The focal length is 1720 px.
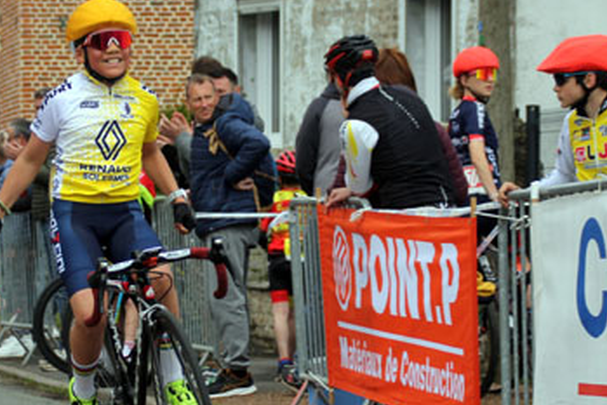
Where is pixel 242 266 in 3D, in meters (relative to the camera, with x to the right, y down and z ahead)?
(-0.43, 0.45, 12.11)

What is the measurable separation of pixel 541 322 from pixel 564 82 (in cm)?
141

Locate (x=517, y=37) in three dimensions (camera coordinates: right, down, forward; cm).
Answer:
(217, -168, 1752)

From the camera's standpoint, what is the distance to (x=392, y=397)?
8843 millimetres

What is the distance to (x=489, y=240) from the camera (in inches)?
347

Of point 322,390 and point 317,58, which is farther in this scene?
point 317,58

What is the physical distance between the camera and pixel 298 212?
32.7 feet

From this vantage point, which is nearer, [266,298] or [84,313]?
[84,313]

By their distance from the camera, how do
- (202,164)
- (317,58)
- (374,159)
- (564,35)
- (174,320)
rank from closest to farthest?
(174,320)
(374,159)
(202,164)
(564,35)
(317,58)

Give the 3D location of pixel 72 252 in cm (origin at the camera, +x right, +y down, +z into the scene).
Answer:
(-102, 22, 756)

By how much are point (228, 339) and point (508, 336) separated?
14.2ft

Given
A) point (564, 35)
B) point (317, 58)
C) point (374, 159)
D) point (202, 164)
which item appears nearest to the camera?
point (374, 159)

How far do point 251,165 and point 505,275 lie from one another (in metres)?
4.22

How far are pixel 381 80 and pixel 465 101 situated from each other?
1.69 m

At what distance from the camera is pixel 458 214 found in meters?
8.05

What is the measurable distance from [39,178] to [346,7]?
7.14 meters

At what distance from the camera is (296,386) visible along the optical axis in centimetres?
1130

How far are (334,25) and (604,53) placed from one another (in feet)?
40.2

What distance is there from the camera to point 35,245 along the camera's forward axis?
15015 millimetres

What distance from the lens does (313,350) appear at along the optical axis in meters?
9.86

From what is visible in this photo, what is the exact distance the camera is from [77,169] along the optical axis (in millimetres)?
7557

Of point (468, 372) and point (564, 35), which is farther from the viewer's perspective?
point (564, 35)

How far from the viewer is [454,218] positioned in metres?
8.03
